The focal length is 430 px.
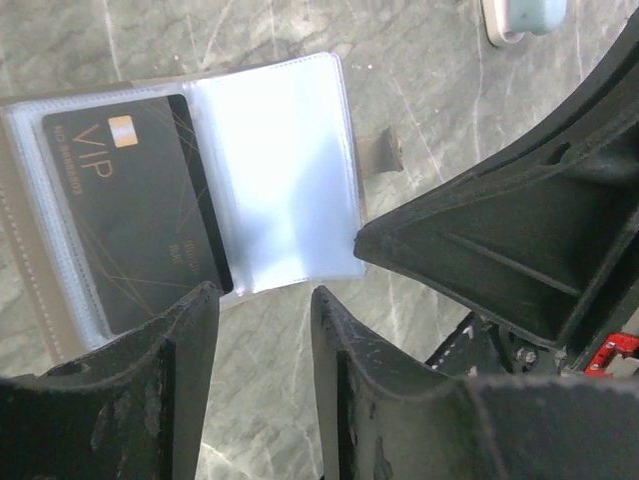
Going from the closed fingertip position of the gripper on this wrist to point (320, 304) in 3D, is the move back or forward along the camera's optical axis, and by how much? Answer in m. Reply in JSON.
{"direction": "back", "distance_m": 0.025}

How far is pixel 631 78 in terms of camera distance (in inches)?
4.78

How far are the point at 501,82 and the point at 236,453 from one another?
28.6cm

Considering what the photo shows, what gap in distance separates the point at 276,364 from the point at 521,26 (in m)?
0.249

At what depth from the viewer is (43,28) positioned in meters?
0.151

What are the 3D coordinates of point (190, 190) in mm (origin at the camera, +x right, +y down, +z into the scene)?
(-53, -20, 173)

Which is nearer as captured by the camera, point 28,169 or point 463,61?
point 28,169

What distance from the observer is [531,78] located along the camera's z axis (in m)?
0.324

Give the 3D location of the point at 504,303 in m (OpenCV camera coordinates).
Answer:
(0.066, 0.023, 0.161)

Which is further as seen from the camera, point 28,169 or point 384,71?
point 384,71

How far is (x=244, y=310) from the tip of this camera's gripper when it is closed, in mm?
62

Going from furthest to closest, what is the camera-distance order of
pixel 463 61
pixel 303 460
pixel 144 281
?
1. pixel 463 61
2. pixel 303 460
3. pixel 144 281

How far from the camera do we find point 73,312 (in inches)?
6.40

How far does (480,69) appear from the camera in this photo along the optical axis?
0.293 meters

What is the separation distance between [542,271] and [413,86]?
0.152m

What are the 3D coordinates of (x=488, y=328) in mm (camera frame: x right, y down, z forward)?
(117, 62, 312)

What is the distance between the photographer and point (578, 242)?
0.143 metres

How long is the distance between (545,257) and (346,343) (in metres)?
0.089

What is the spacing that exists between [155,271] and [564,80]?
1.116 feet

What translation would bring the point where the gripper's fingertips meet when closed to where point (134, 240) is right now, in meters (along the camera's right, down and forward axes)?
(-0.053, -0.018, 0.014)

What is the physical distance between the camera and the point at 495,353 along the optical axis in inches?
12.55

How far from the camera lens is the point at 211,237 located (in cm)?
18.0

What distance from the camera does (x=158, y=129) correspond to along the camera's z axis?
16.4cm

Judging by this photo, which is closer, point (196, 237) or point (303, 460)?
point (196, 237)

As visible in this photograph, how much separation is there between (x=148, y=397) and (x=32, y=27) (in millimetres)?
153

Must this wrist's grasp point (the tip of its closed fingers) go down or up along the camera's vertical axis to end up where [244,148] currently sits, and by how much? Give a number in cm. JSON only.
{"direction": "up", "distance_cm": 5.8}

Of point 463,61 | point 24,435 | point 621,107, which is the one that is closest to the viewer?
point 24,435
